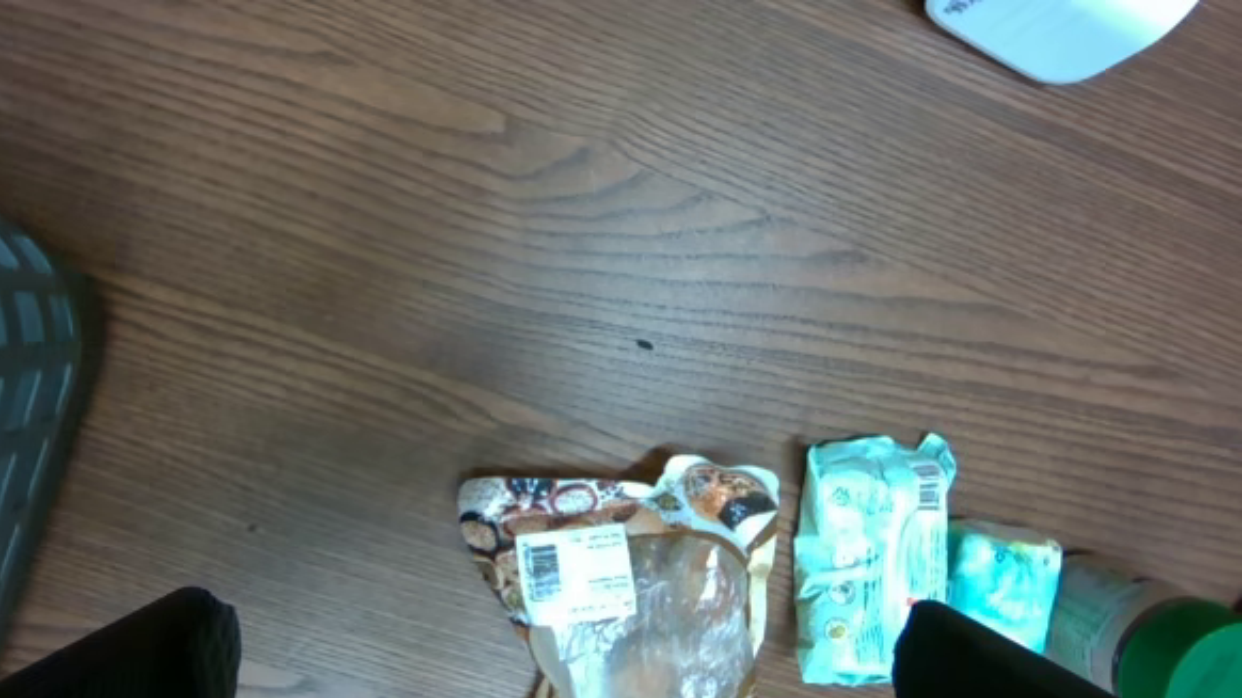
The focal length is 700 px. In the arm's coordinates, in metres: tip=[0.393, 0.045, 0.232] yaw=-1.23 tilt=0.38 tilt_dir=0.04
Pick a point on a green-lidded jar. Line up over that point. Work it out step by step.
Green-lidded jar: at (1144, 639)
Going straight down, the gripper lands at: (502, 409)
Offset right in the image: about 0.280 m
Offset up in the image: about -0.095 m
Image right, in the arm's axes = (cos(yaw), sin(yaw)) = (cos(-1.23), sin(-1.23)) = (0.334, -0.942)
Image up, in the arm's axes = (-sin(yaw), cos(yaw)) = (0.942, 0.334)
Move = offset right * image right + offset up * image up = 0.280 * (0.334, -0.942) + (-0.095) * (0.942, 0.334) = (0.004, -0.295) m
Target = tip + move = (0.393, 0.045) + (0.004, -0.295) = (0.397, -0.250) m
Distance to move = sqrt(0.004^2 + (-0.295)^2) = 0.295 m
Lined up already (within 0.02 m)? 0.295 >= 0.02, so no
